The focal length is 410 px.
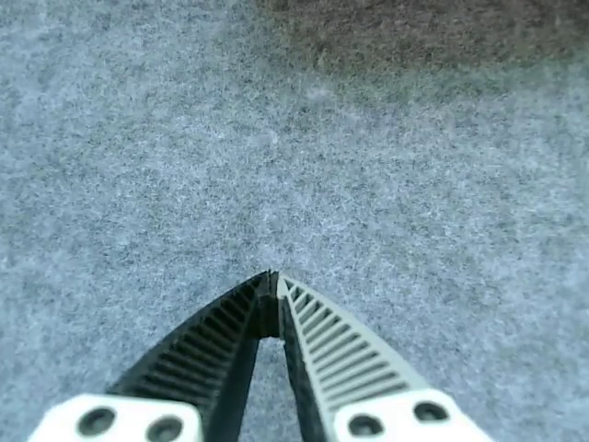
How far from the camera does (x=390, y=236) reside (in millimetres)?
140

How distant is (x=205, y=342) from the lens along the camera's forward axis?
97 mm

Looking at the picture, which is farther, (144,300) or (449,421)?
(144,300)

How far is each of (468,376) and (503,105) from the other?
92mm

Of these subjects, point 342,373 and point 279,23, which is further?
point 279,23

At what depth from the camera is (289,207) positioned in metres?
0.143

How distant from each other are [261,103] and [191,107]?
1.00 inches

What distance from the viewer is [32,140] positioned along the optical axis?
5.91 inches

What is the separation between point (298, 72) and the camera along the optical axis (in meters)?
0.150

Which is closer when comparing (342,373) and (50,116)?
(342,373)

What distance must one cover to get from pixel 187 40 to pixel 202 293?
9.2cm

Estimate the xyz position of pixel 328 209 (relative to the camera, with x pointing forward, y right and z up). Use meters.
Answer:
(0.142, 0.012, 0.004)

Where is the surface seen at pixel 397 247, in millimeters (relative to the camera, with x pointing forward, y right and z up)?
(139, 35, -9)

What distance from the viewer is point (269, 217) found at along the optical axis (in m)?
0.143

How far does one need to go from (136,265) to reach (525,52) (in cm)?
15.5

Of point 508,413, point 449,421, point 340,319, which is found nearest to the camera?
point 449,421

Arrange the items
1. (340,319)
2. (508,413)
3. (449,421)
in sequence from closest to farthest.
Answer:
(449,421), (340,319), (508,413)

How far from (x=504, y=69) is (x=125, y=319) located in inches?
6.17

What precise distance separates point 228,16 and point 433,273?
0.118 meters

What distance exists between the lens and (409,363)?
0.438 ft

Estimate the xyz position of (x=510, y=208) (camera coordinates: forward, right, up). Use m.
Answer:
(0.139, 0.072, 0.004)

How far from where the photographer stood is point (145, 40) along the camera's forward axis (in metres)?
0.155

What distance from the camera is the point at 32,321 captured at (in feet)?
0.461
